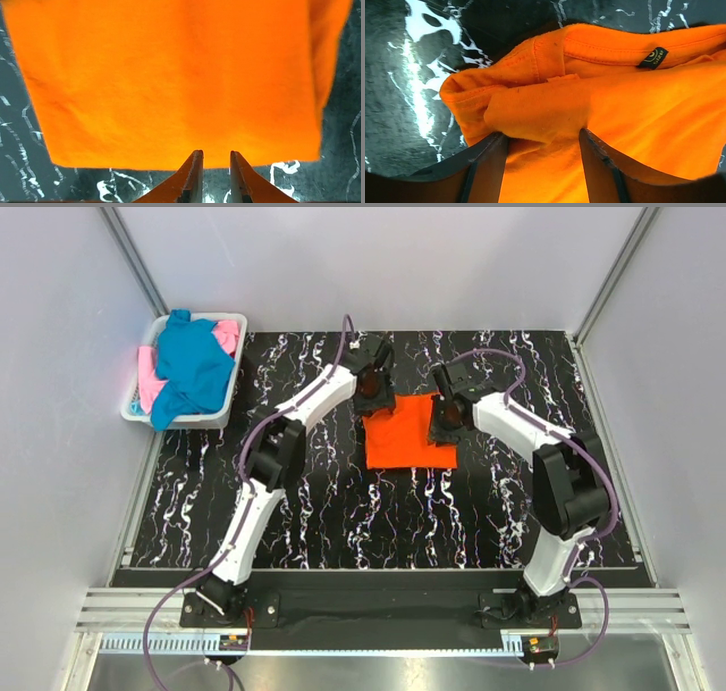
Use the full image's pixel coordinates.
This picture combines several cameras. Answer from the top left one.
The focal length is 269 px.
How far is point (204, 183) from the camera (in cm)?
23.8
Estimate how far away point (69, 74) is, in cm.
19.0
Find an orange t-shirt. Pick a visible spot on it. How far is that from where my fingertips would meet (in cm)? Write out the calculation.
Where the fingertips would meet: pixel (215, 156), depth ≈ 14.9 cm
Orange t-shirt: pixel (182, 57), depth ≈ 17.1 cm
Ahead = object depth - fingertip depth = 17.1 - 14.9 = 2.2 cm
Right of the fingertips ≈ -2.1 cm
Down from the fingertips ≈ -6.0 cm
Total distance = √(ahead² + right² + down²) = √(2.2² + (-2.1)² + (-6.0)²) = 6.7 cm
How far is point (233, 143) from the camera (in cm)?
19.5
